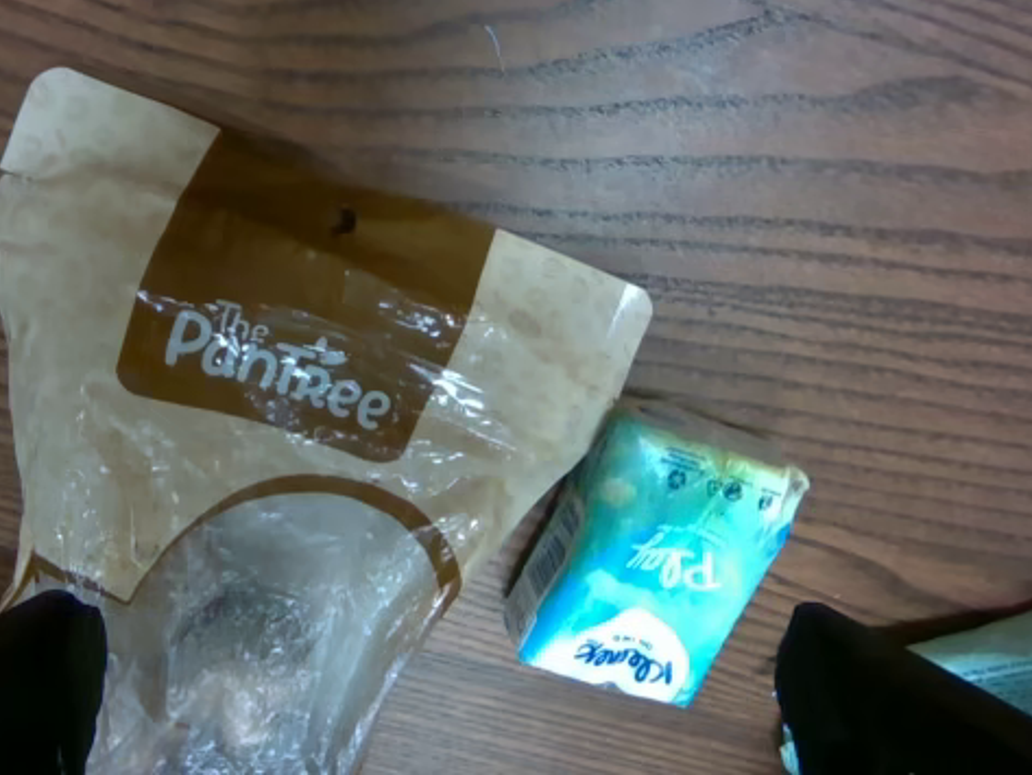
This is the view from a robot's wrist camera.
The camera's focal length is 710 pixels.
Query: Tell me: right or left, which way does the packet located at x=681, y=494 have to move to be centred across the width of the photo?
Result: left
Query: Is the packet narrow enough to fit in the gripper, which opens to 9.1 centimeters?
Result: yes
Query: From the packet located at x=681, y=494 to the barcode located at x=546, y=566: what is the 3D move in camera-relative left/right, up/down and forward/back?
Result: left by 2.9 centimeters, then down by 2.2 centimeters, then forward by 2.0 centimeters
